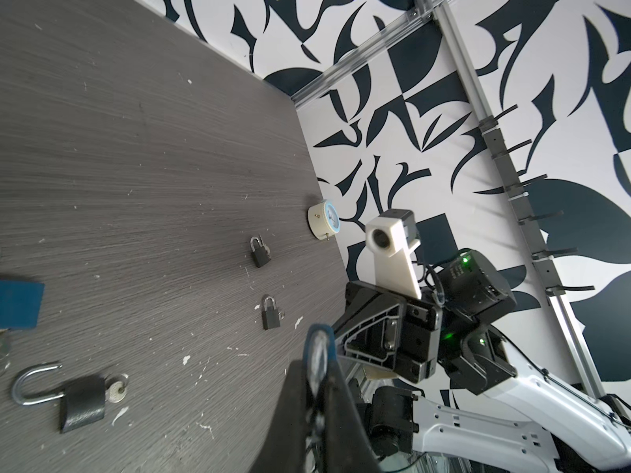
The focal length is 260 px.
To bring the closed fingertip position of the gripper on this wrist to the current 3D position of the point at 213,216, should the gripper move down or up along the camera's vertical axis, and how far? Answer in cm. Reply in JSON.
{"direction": "up", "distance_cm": 7.8}

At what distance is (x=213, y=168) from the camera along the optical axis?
447 mm

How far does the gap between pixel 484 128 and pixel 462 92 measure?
11.2cm

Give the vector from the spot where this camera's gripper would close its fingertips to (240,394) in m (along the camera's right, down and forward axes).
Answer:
(-0.101, 0.156, 0.276)

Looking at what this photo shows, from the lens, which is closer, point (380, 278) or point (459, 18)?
point (380, 278)

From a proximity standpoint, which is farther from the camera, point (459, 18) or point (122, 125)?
point (459, 18)

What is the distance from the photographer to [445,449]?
425 mm

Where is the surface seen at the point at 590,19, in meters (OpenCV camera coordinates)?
(0.570, -0.422, 0.537)

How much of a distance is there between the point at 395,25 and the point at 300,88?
0.308 metres

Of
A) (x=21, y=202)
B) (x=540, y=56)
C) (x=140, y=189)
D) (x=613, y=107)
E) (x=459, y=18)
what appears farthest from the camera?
(x=459, y=18)

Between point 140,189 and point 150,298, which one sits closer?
point 150,298

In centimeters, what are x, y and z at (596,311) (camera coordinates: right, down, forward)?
(59.3, 14.7, 57.3)

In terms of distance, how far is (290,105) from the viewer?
789mm

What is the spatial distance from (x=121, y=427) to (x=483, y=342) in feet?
1.305

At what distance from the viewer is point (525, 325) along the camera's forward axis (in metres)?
0.641

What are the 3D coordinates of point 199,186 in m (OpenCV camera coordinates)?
(-0.183, -0.075, 0.413)

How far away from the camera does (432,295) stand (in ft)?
1.022

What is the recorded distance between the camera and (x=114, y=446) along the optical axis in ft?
0.818

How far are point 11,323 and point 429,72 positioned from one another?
85.9 cm

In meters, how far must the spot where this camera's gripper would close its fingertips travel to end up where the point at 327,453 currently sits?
0.033

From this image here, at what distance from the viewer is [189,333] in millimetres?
335

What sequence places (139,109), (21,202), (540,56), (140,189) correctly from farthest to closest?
(540,56), (139,109), (140,189), (21,202)

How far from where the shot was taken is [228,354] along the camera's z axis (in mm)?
373

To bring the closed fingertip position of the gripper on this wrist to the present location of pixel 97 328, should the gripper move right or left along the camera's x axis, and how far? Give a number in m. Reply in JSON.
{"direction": "left", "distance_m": 0.212}

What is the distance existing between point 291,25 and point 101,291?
634 mm

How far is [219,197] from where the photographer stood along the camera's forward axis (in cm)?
44.0

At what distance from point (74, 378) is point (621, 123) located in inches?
37.06
